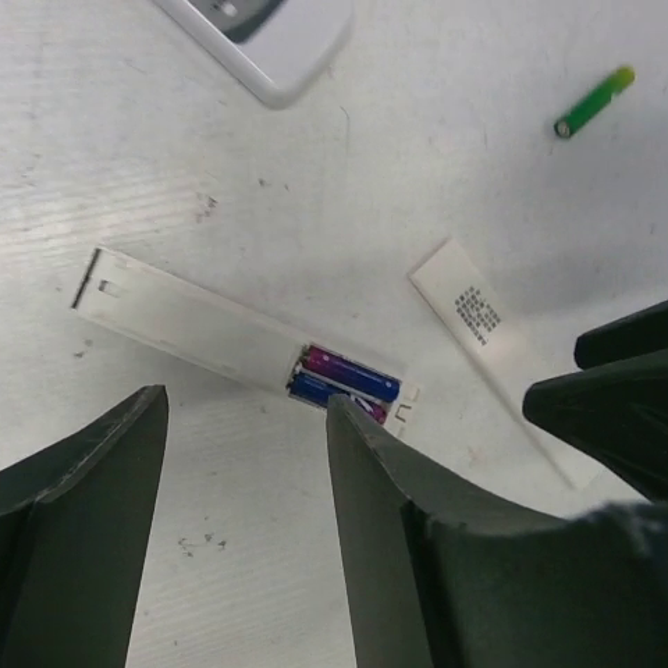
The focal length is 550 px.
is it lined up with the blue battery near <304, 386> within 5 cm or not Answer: No
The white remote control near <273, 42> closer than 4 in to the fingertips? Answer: No
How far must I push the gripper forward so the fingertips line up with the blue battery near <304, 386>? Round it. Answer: About 5 cm
